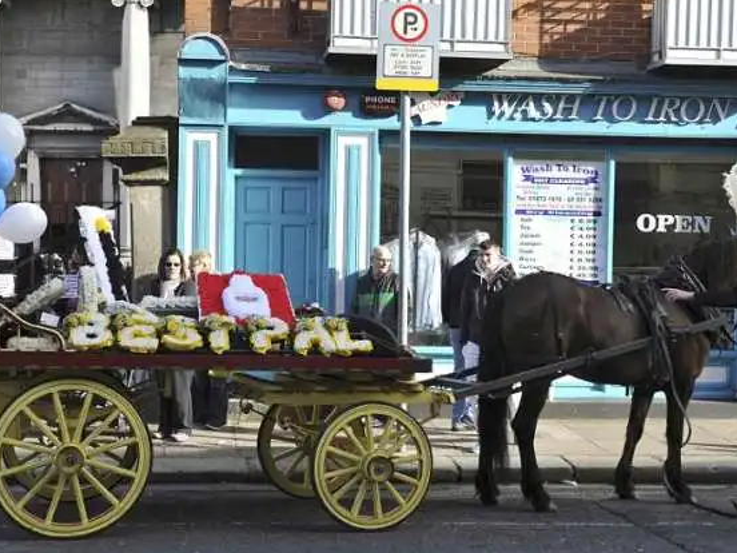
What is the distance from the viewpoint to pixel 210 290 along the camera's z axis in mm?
6986

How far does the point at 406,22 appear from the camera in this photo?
829 cm

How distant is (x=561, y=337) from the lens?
7323 mm

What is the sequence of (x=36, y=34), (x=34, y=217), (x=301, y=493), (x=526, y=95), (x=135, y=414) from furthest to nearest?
(x=36, y=34) > (x=526, y=95) > (x=34, y=217) > (x=301, y=493) > (x=135, y=414)

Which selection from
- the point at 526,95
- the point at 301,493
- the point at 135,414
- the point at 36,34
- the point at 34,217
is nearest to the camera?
the point at 135,414

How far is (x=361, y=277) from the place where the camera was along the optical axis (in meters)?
11.2

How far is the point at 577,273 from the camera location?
11.9 m

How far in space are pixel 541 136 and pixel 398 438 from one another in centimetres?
599

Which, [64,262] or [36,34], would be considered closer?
[64,262]

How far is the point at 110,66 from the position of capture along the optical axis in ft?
88.4

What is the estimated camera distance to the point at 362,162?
1136 cm

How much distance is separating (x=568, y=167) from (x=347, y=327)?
5.66 meters

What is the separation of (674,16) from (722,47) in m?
0.60

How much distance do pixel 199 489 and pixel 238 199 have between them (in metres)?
4.31

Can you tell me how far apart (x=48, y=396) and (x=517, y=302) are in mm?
3089

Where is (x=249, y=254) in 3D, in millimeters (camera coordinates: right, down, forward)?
(-1294, -239, 11688)

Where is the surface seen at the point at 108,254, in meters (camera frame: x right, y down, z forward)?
(-1.88, -0.16, 7.82)

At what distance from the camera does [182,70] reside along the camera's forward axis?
11089 mm

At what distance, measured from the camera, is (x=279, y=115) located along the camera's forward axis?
11291mm

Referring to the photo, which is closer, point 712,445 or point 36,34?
point 712,445

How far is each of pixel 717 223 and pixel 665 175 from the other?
2.63 ft

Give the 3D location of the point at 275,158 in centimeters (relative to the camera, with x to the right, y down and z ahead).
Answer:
(-101, -129, 1176)

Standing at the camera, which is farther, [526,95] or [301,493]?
[526,95]
